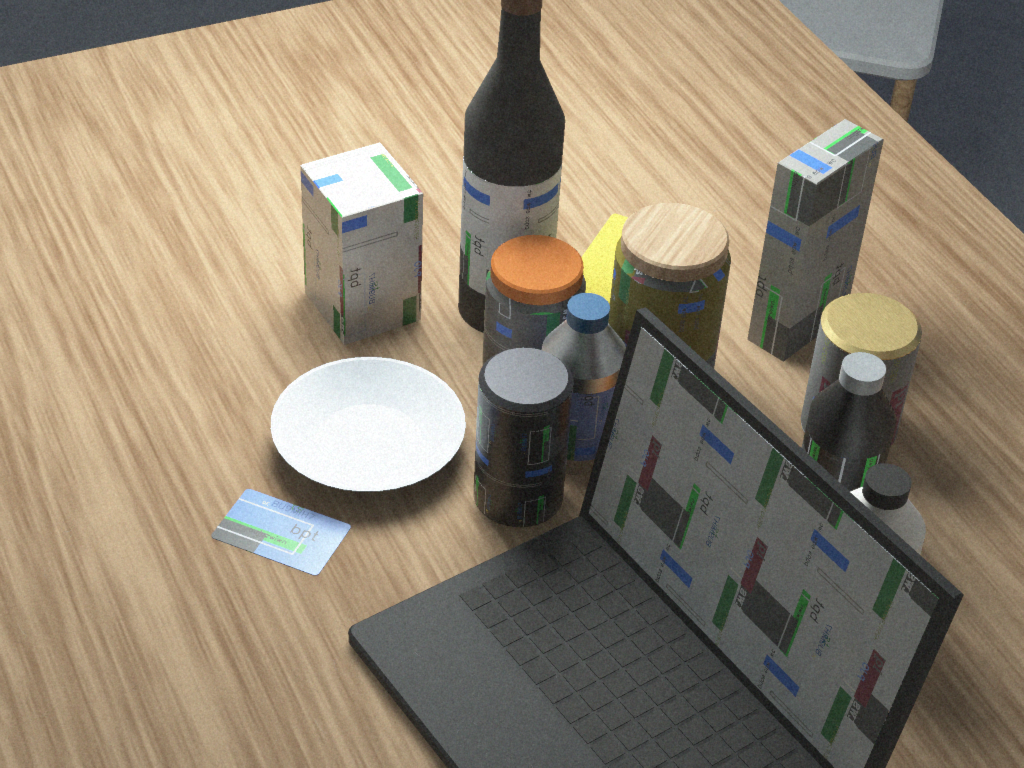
1. How far away from the viewer does the can @ (522, 436) sit, in m? Format: JSON
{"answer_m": 1.3}
2. What's farther from the viewpoint: point (720, 411) or the bottle @ (508, 155)? Format: JSON
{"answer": "bottle @ (508, 155)"}
3. Which lies at the greater depth: point (234, 178) or the box @ (813, 235)? Format: JSON
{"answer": "point (234, 178)"}
